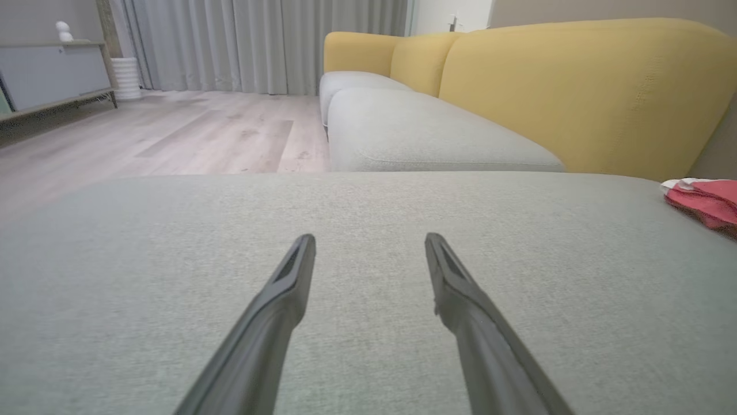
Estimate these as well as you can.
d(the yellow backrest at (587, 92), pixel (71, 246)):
100.6 cm
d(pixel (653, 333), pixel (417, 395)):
18.7 cm
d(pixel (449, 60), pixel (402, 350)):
163.7 cm
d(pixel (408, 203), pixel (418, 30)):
314.3 cm
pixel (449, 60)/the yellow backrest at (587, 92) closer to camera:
the yellow backrest at (587, 92)
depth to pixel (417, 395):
15.3 cm
